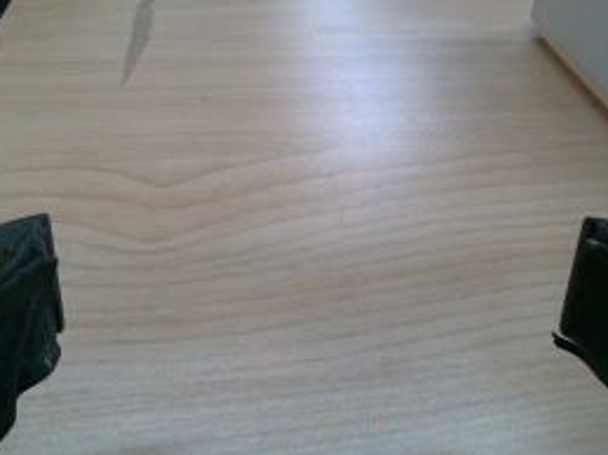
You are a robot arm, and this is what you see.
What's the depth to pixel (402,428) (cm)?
12.2 cm, roughly.
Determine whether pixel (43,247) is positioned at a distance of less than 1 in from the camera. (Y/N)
N
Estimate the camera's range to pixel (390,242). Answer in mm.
The depth is 161 mm.
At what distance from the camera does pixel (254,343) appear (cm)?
Somewhere near 13.4 cm.
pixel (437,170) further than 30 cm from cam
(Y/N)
N
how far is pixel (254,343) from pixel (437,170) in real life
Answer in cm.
Around 9.6 cm.
